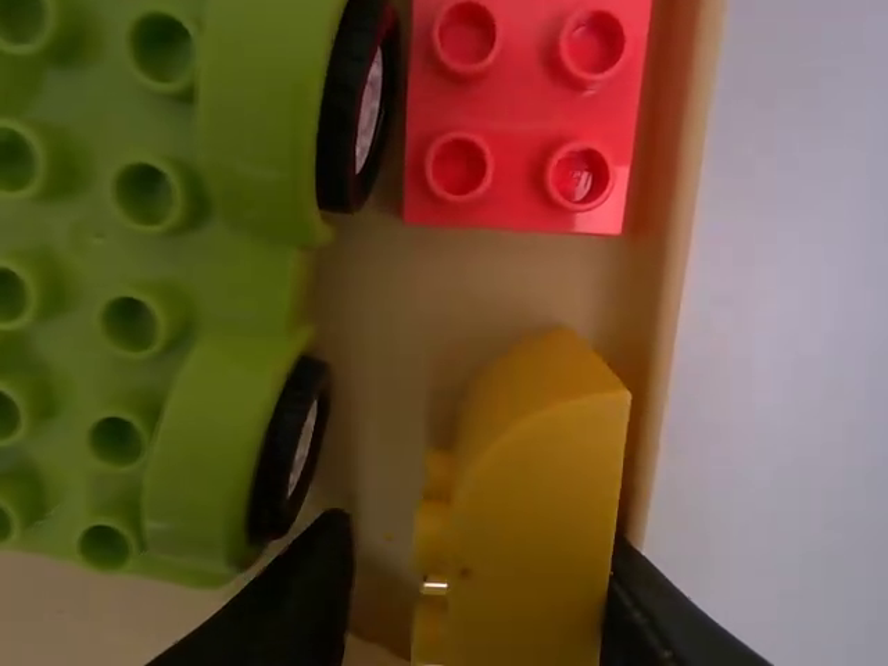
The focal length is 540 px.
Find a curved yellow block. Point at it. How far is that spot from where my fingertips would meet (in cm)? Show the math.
Where the fingertips would meet: pixel (458, 535), depth ≈ 9.5 cm
Curved yellow block: pixel (541, 430), depth ≈ 6.1 cm
Forward = object depth - fingertip depth = 6.1 - 9.5 = -3.4 cm
Right of the fingertips ≈ 0.9 cm
Down from the fingertips ≈ -2.4 cm
Distance = √(forward² + right² + down²) = √((-3.4)² + 0.9² + (-2.4)²) = 4.3 cm
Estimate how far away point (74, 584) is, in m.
0.105
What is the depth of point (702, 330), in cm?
9.0
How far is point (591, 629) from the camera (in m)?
0.068
